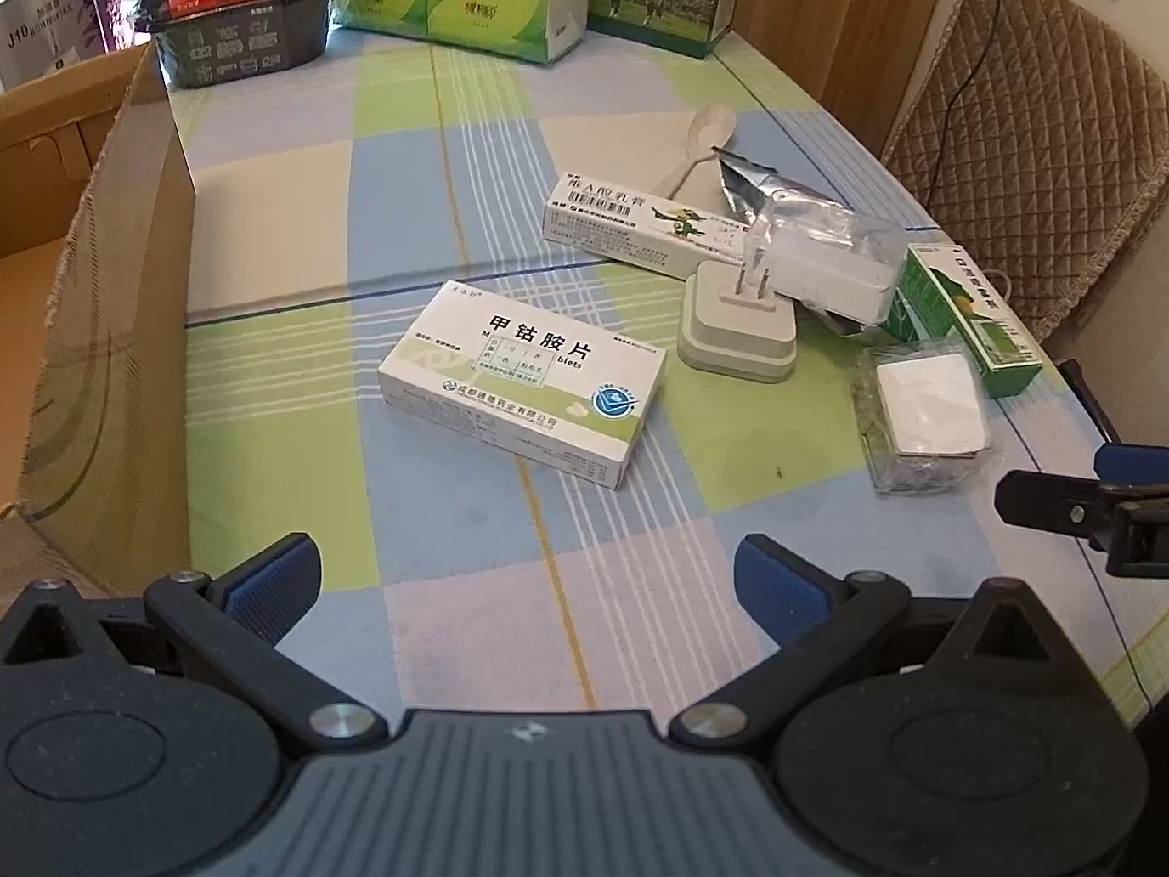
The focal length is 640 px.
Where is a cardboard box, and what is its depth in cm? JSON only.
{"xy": [557, 391], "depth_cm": 27.9}
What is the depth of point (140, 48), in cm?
29.6
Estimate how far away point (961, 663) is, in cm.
6.0
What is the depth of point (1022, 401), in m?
0.317
